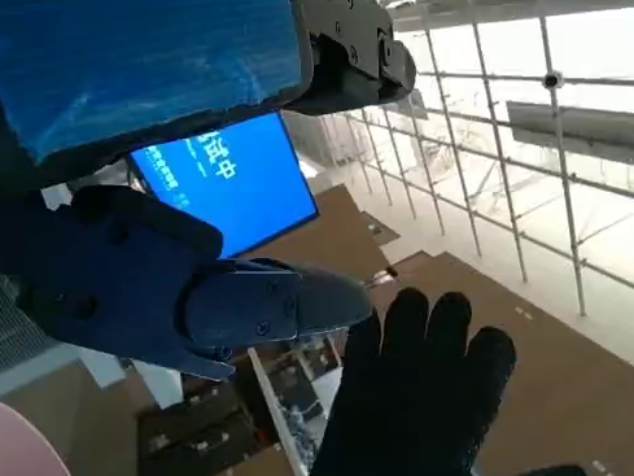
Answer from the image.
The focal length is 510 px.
Query: For this image, determine the depth of the spot at pixel (235, 436). I need it in feet. Leave out the unit.
Result: 9.4
Query: Along the viewing direction, how far away is the spot at pixel (269, 184) (feet)? Leave out the unit.
Result: 4.1
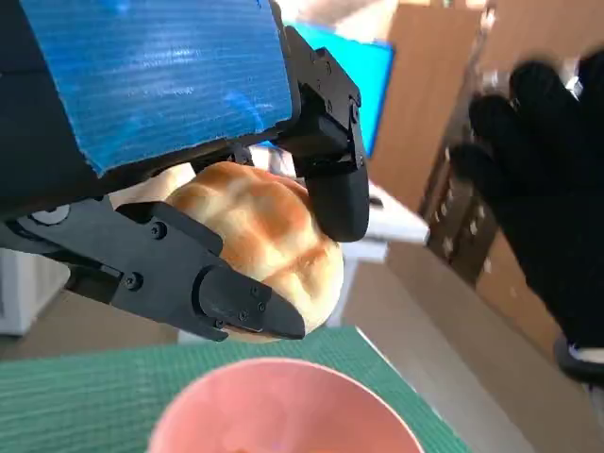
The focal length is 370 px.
Query: For this image, determine the depth of the spot at pixel (361, 66). I need it in feet. Leave out the unit.
Result: 3.6
Query: Along the viewing direction, how far away is the spot at pixel (547, 28) (feet)? Leave out the unit.
Result: 8.0
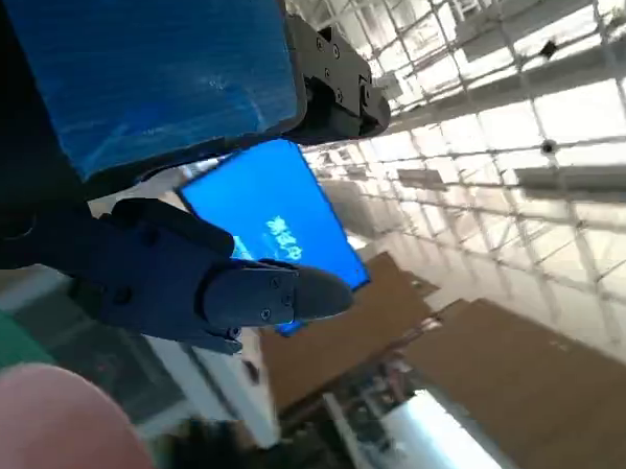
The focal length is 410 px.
Query: For this image, determine the depth of the spot at pixel (237, 166). I need it in feet. Leave out the unit.
Result: 3.8
Query: Along the viewing direction, how far away is the spot at pixel (185, 181) (feet)? Leave out the unit.
Result: 3.7
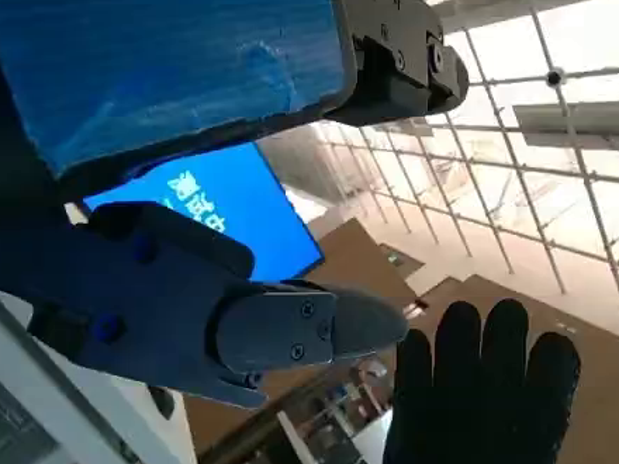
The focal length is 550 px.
Query: For this image, determine the depth of the spot at pixel (99, 414). I need it in feet. Leave out the unit.
Result: 3.4
Query: Along the viewing direction, how far away is the spot at pixel (6, 430) (feet)? Leave out the unit.
Result: 4.2
